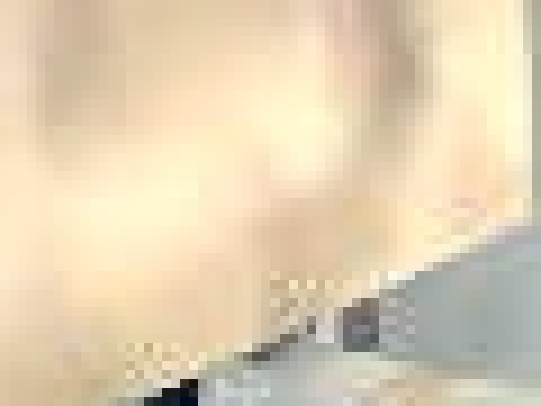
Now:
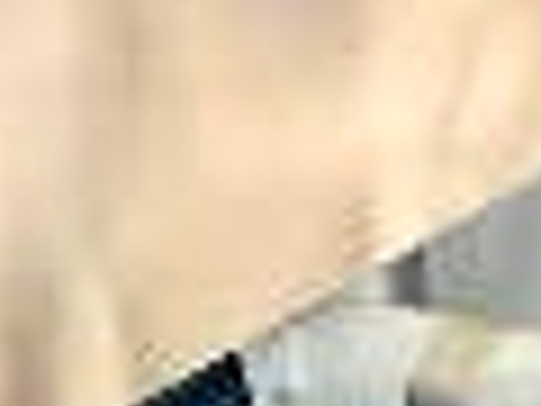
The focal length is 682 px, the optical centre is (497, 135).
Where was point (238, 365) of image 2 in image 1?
[194, 393]
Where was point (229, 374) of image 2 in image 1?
[184, 402]
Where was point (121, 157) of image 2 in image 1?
[86, 188]
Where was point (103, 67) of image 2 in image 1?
[75, 101]
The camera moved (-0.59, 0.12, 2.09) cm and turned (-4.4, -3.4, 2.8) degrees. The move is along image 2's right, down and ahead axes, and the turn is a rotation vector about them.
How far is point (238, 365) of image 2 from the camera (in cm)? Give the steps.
Same point in image 1: (194, 393)
Lens distortion: too large to triangulate
Depth by eye ~ 41.8 cm
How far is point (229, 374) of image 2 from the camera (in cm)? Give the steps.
Same point in image 1: (184, 402)
Lens distortion: too large to triangulate
Depth by eye ~ 41.5 cm
